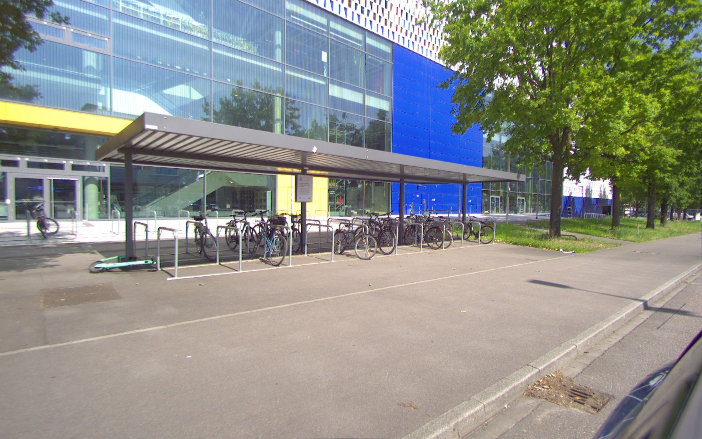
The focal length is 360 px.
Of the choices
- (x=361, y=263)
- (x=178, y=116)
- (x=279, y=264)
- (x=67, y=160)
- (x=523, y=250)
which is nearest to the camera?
(x=178, y=116)

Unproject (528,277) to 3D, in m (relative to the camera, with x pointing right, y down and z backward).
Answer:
(3.91, 1.28, -7.80)

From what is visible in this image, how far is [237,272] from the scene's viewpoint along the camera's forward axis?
7.03 meters

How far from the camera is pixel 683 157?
879 inches

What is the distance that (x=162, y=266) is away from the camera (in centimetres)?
769

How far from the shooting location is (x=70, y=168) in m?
18.2

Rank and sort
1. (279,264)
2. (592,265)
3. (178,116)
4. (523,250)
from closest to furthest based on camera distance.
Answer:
(178,116) < (279,264) < (592,265) < (523,250)

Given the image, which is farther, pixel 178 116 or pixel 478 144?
pixel 478 144

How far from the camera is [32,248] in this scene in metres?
9.74

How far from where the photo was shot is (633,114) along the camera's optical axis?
1521 cm

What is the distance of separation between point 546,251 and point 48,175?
873 inches

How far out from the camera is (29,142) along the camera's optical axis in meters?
28.0

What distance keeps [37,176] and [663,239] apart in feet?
109

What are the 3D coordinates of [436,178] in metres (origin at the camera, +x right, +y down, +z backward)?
(3.52, -1.38, -14.18)

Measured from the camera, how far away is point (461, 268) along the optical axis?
28.0 ft

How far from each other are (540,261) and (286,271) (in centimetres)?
724

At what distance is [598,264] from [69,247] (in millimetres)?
14792

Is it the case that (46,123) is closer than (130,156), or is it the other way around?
(130,156)

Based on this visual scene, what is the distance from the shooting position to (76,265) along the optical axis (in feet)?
24.8

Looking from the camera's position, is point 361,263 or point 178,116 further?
point 361,263

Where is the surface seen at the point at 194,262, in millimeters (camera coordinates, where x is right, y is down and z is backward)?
(-3444, 1029, -8247)

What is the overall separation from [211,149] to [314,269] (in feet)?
10.6

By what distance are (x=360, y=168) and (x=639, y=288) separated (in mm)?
7192
